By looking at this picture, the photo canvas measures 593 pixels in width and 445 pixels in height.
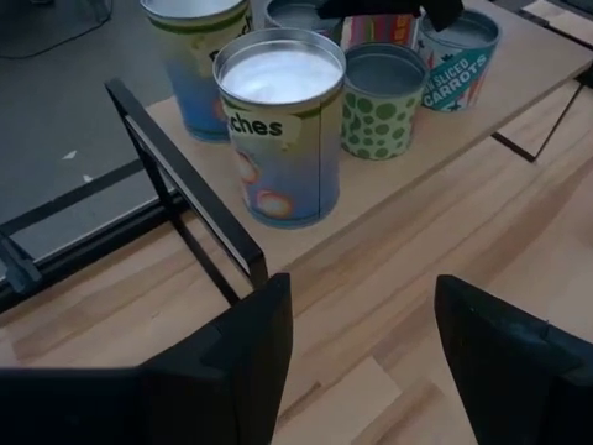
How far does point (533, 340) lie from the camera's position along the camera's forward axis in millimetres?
65

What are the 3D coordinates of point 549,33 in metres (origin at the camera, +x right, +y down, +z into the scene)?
(0.262, -0.196, 0.391)

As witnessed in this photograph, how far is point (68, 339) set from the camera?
388mm

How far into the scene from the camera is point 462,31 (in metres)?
0.303

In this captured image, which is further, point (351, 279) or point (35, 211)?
point (35, 211)

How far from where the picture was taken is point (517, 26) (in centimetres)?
40.0

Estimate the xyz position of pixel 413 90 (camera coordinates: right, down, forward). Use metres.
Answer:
(0.075, -0.084, 0.249)

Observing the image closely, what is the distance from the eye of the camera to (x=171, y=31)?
241 millimetres

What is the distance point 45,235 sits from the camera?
1.541m

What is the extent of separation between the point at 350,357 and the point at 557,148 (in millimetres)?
396

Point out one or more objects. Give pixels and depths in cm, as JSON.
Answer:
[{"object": "green-dotted can", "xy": [383, 100], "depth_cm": 24.9}, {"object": "carrot can", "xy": [461, 62], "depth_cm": 28.7}]

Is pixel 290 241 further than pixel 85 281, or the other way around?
pixel 85 281

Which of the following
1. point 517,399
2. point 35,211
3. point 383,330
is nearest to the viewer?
point 517,399

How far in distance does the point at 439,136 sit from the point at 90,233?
360mm

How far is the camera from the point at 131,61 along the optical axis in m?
2.197

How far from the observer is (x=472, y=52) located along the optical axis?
0.280 meters

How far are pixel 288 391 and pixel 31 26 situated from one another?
9.370 feet

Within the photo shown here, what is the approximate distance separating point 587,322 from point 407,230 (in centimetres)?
19.8
